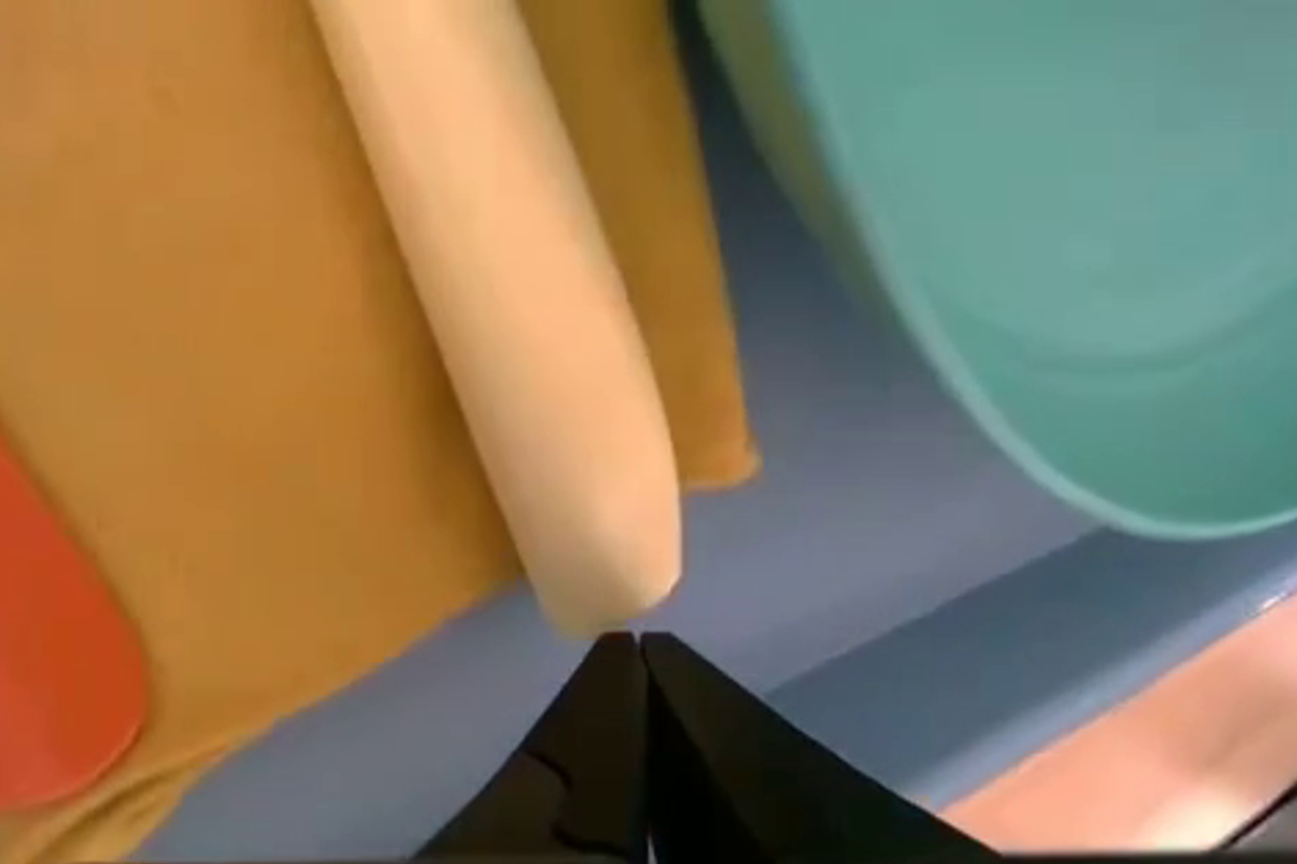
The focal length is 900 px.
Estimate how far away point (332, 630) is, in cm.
10.2
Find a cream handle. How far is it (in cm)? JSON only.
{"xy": [498, 277], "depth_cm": 8.7}
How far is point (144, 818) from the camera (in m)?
0.10
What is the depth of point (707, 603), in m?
0.13
